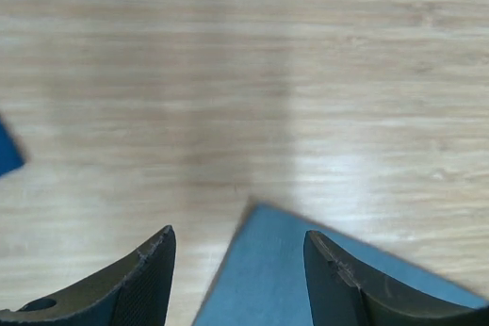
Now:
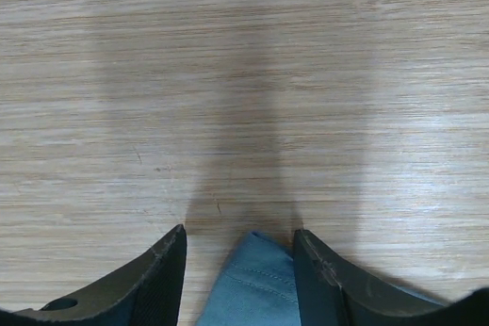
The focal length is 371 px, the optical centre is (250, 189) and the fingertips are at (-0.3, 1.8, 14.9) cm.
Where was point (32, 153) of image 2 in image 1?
[76, 142]
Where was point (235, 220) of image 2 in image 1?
[248, 199]
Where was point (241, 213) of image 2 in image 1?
[253, 193]
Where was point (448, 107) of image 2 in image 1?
[399, 111]
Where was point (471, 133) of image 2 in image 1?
[415, 130]
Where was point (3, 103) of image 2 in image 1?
[51, 98]
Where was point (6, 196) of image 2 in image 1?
[44, 181]
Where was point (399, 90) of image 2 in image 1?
[367, 99]
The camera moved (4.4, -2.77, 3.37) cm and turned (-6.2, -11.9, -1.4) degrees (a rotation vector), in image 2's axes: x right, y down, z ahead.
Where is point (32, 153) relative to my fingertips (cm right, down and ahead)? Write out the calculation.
Match in image 1: (76, 142)
Lens distortion: small
Without the rotation = (76, 142) rotated by (6.2, 11.9, 1.4) degrees = (162, 102)
Shift in x = 162 − 32 = 130 px
Pixels from centre = 162 − 250 = -88 px
Depth = (focal length × move right − pixels from centre × move ahead) ÷ shift = (371 × 4.4 − (-88) × 3.37) ÷ 130 = (1632.4 − (-296.56)) ÷ 130 = 1928.96 ÷ 130 = 14.8 cm
Right of the camera = (x − centre x) × depth ÷ focal length = (32 − 250) × 14.8 ÷ 371 = -8.7 cm
Down from the camera = (y − centre y) × depth ÷ focal length = (153 − 189) × 14.8 ÷ 371 = -1.4 cm
From the fingertips = (right, down, depth) − fingertips = (-8.7, -1.4, 14.8) − (-0.3, 1.8, 14.9) = (-8.4, -3.2, -0.1) cm
If I closed now, would that point be between the fingertips? no
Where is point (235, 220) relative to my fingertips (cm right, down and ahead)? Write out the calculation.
Match in image 1: (248, 199)
Lens distortion: small
Without the rotation = (248, 199) rotated by (6.2, 11.9, 1.4) degrees = (327, 159)
Shift in x = 327 − 235 = 92 px
Pixels from centre = 327 − 250 = 77 px
Depth = (focal length × move right − pixels from centre × move ahead) ÷ shift = (371 × 4.4 − 77 × 3.37) ÷ 92 = (1632.4 − 259.49) ÷ 92 = 1372.91 ÷ 92 = 14.9 cm
Right of the camera = (x − centre x) × depth ÷ focal length = (235 − 250) × 14.9 ÷ 371 = -0.6 cm
Down from the camera = (y − centre y) × depth ÷ focal length = (220 − 189) × 14.9 ÷ 371 = 1.2 cm
From the fingertips = (right, down, depth) − fingertips = (-0.6, 1.2, 14.9) − (-0.3, 1.8, 14.9) = (-0.3, -0.6, 0.0) cm
If I closed now, would that point be between the fingertips? yes
